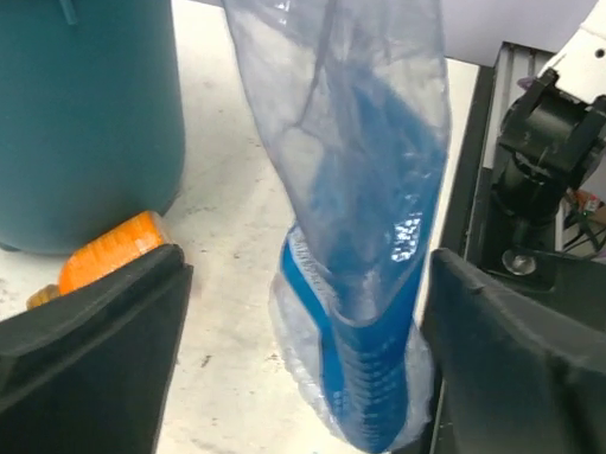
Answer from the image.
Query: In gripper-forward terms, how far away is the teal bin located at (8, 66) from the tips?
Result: Roughly 16.9 centimetres
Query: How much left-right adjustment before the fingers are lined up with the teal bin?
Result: Left by 18.4 centimetres
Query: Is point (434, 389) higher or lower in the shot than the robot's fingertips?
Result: Lower
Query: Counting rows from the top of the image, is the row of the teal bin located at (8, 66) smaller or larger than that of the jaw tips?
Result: Smaller
